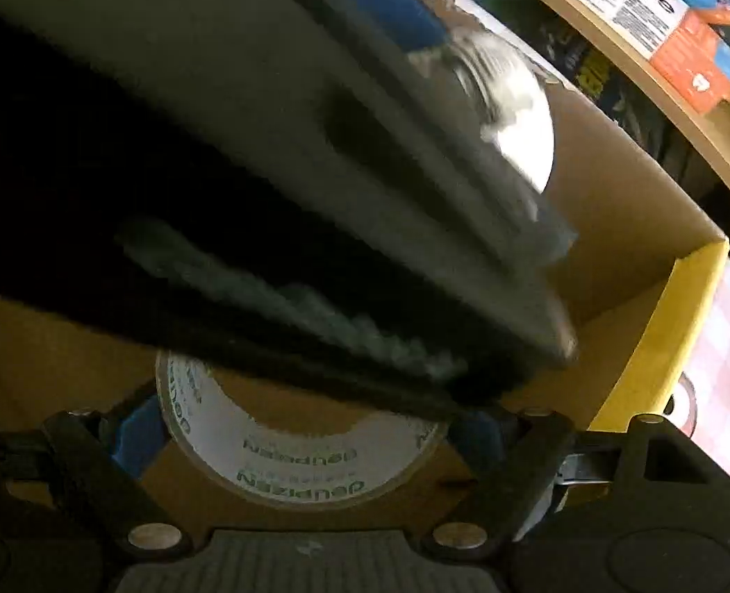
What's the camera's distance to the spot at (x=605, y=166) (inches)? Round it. 6 in.
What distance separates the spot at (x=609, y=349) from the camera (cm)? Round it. 17 cm.
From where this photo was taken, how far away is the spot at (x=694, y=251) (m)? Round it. 0.16 m.
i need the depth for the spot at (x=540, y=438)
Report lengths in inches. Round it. 3 in.
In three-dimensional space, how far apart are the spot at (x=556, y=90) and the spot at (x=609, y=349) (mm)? 91 mm.
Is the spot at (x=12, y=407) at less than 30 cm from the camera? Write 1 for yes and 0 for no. 1
